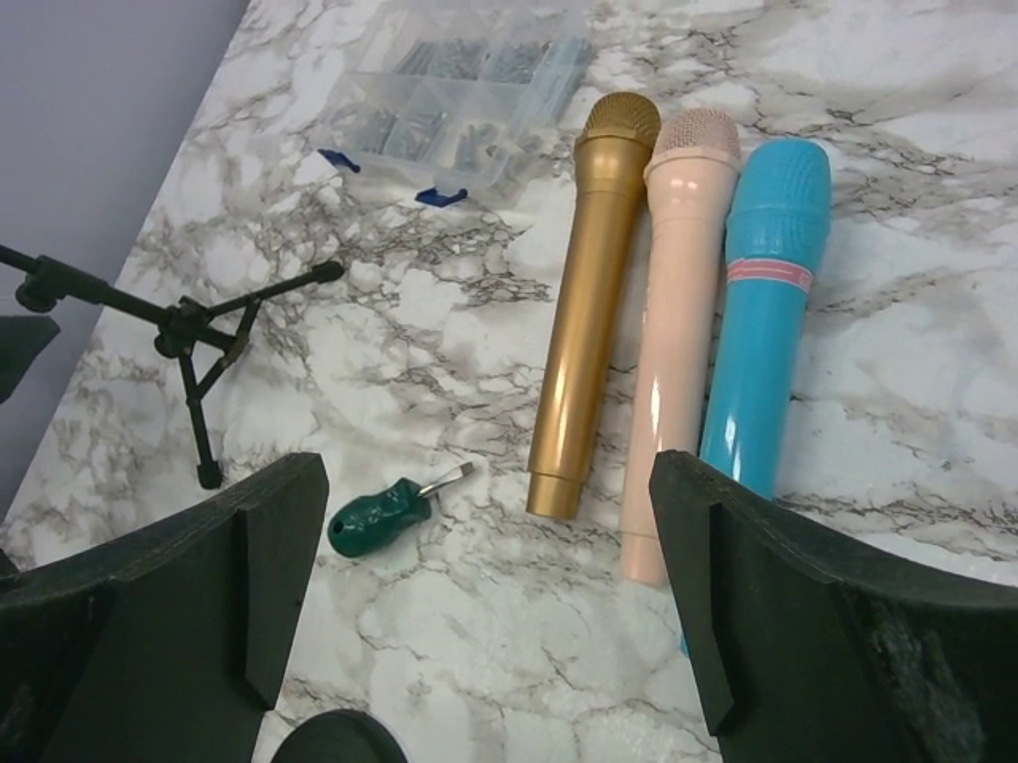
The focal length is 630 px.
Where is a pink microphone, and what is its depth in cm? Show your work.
Pixel: (691, 175)
Endpoints: (630, 579), (701, 108)
Span in the image = √((701 − 630)² + (579 − 108)²) = 476 px
Actual span ≈ 22.9 cm
Distance from the camera = focal length × actual span / span in the image = 630 × 22.9 / 476 = 30.3 cm
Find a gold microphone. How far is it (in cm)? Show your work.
Pixel: (624, 123)
Endpoints: (539, 513), (626, 93)
Span in the image = √((626 − 539)² + (513 − 93)²) = 429 px
Actual span ≈ 22.8 cm
Distance from the camera = focal length × actual span / span in the image = 630 × 22.8 / 429 = 33.5 cm
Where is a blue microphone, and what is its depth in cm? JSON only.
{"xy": [780, 218], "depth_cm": 27.2}
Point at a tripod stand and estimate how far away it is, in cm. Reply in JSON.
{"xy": [182, 325], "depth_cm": 45.7}
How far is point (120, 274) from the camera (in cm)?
71.5
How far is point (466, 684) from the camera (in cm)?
32.9
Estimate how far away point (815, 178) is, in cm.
27.4
